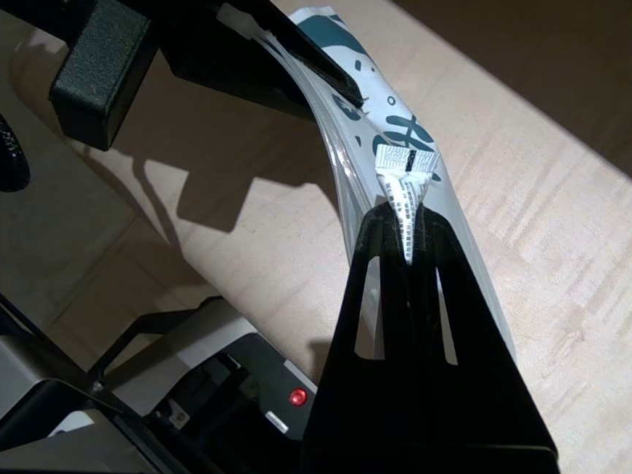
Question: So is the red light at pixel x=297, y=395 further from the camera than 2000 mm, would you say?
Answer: nope

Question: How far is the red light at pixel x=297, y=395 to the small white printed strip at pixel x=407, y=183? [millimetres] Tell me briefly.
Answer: Estimated: 730 mm.

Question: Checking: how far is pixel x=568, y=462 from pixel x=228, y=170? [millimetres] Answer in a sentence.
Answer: It comes to 250 mm.

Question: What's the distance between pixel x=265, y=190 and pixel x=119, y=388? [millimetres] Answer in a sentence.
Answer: They're about 652 mm apart.

